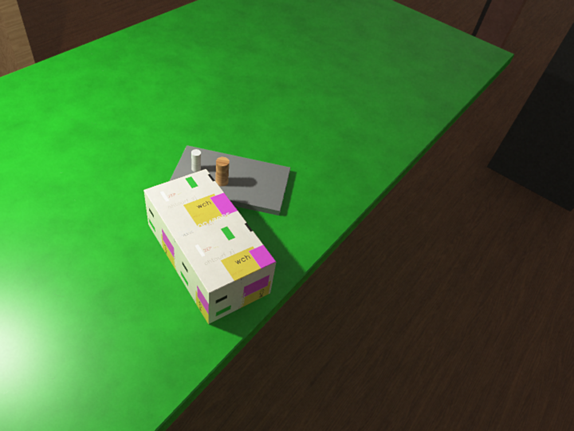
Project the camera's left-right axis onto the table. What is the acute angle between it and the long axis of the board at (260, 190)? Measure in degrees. Roughly 10°.
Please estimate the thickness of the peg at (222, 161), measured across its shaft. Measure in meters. Roughly 0.021 metres.
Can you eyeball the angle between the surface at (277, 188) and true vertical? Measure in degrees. Roughly 90°.
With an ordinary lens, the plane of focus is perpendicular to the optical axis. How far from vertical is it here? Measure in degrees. Roughly 48°.
